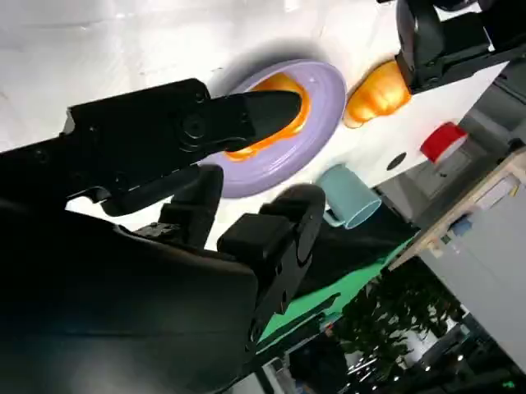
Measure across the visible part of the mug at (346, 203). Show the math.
Actual span ~ 11.3 cm
Edge pixels: (319, 177), (364, 220)
Apparent span = sqrt((364 - 319)**2 + (220 - 177)**2) = 62 px
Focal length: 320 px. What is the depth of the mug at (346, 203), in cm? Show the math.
Distance = focal length * actual span / apparent span = 320 * 11.3 / 62 = 58.3 cm
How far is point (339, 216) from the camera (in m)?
0.566
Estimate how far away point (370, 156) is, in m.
0.632
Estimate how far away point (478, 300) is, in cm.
209.5
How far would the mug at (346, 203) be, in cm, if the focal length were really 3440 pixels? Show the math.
Distance = focal length * actual span / apparent span = 3440 * 11.3 / 62 = 627.0 cm
